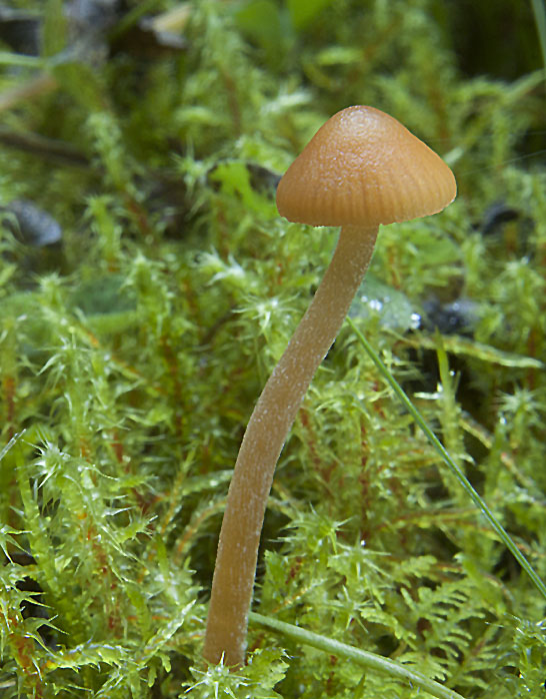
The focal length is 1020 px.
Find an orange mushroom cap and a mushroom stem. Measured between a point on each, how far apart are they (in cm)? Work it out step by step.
Orange mushroom cap: pixel (363, 174), depth ≈ 7.9 cm
Mushroom stem: pixel (272, 441), depth ≈ 8.7 cm
Offset across the image ≈ 2.3 cm
Depth offset = 8.7 − 7.9 = 0.8 cm
Straight-line distance = √(offset across the image² + depth offset²) = √(2.3² + 0.8²) = 2.4 cm
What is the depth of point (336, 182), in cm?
7.9
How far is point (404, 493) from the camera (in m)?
0.11
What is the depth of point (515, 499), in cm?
10.7
